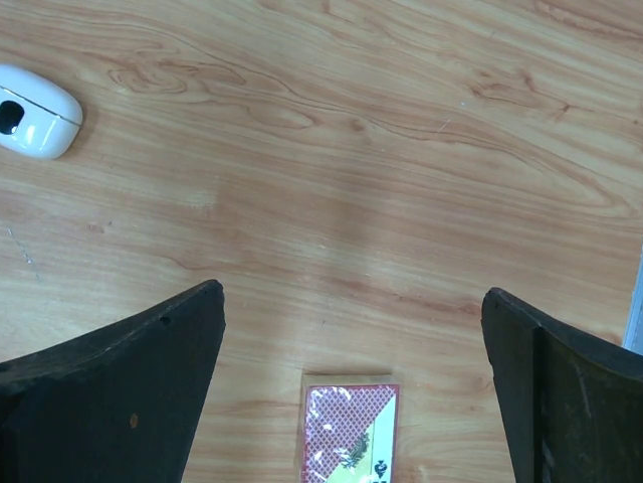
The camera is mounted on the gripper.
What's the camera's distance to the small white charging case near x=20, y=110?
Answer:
Depth: 24 centimeters.
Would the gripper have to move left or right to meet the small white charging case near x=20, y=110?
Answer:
Pretty sure it's left.
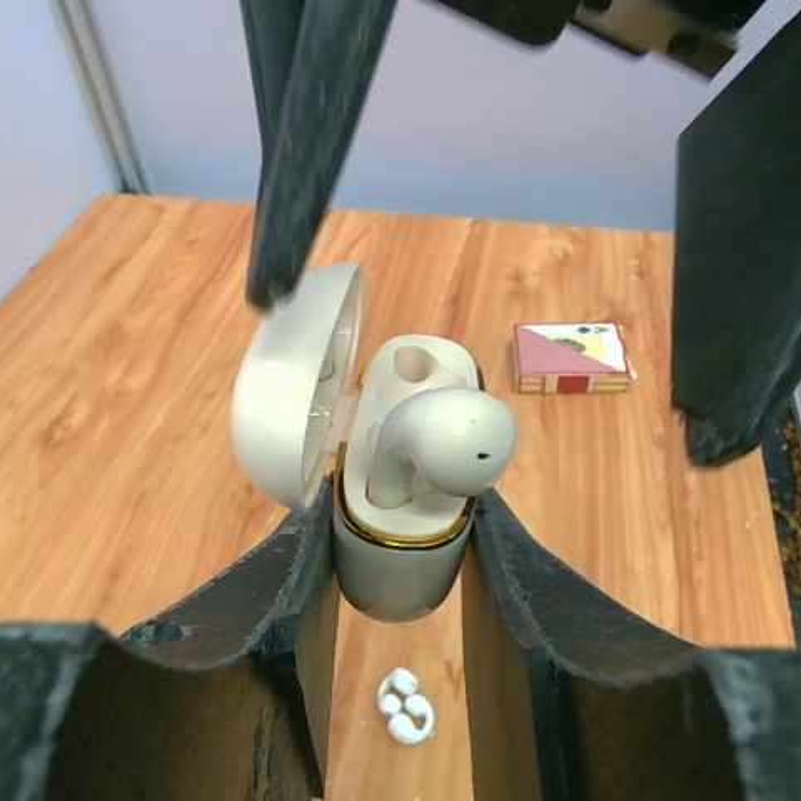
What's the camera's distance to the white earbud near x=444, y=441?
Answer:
Depth: 10 centimeters.
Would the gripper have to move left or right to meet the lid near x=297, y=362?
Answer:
Pretty sure it's left.
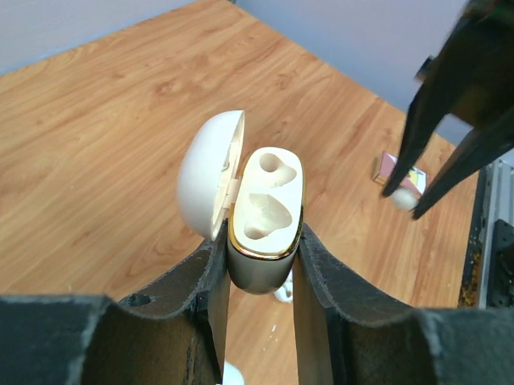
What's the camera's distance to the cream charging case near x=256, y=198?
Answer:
Depth: 12 centimeters.
